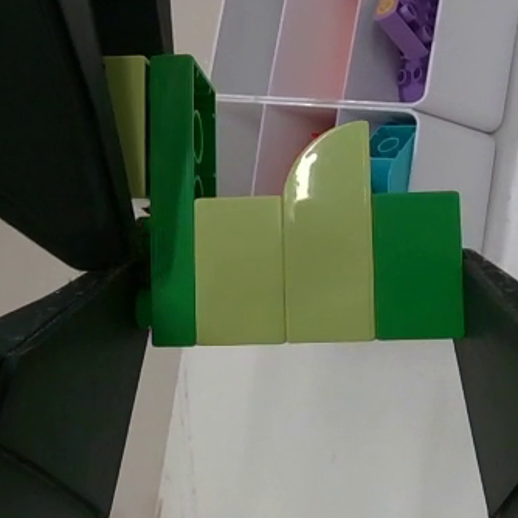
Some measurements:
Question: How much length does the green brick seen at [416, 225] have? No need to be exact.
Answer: 31mm.

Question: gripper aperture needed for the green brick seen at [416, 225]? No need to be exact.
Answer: 18mm.

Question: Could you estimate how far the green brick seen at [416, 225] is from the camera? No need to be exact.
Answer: 129mm.

